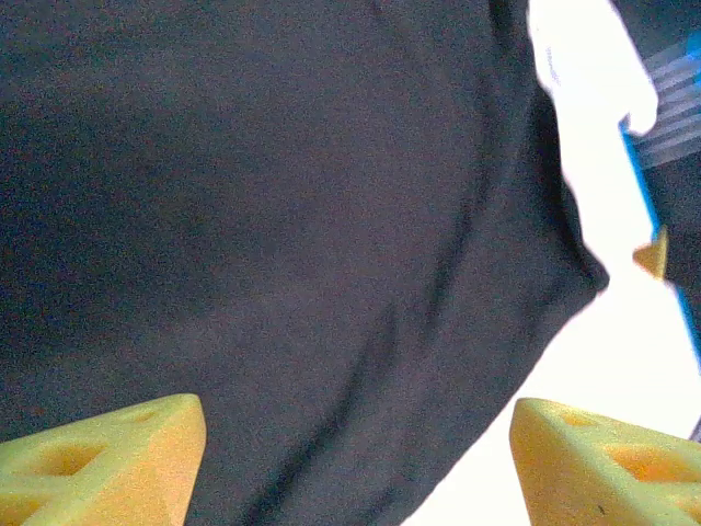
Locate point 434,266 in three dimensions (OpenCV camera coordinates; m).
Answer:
(0.056, 0.003, 0.286)

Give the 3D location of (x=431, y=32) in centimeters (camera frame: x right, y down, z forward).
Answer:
(6.6, -19.0, 34.9)

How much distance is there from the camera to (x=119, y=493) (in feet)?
0.210

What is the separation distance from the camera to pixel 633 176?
55.5 centimetres

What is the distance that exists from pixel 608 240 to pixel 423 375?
0.327m

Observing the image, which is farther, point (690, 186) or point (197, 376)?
point (690, 186)

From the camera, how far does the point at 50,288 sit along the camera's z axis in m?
0.157

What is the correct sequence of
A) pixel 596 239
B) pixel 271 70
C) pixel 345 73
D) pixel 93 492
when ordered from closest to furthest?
pixel 93 492 < pixel 271 70 < pixel 345 73 < pixel 596 239

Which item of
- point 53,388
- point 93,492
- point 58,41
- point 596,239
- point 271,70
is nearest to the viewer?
point 93,492

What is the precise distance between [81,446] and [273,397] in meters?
0.132

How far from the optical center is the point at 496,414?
0.288 metres

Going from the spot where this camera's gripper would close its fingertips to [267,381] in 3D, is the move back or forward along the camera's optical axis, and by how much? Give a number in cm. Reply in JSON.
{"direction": "forward", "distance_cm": 10.7}

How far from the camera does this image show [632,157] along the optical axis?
569mm

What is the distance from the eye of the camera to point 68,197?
16.8 cm

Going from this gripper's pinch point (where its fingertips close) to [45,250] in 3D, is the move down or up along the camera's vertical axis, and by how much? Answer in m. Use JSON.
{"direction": "up", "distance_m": 0.039}

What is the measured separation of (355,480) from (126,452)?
0.172 meters

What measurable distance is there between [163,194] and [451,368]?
19.8cm

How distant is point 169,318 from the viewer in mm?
179

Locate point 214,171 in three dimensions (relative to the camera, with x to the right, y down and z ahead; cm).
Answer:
(-6.7, -4.4, 20.8)

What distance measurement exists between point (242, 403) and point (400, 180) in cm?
17.3

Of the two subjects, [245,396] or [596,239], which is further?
[596,239]

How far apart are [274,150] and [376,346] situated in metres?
0.123

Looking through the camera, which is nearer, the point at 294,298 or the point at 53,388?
the point at 53,388

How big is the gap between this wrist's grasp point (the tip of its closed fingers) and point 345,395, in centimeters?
13.3

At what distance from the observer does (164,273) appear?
0.597ft

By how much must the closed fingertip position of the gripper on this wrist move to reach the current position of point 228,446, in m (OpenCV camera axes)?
(-0.054, 0.045, 0.090)

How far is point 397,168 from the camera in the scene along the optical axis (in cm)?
28.7
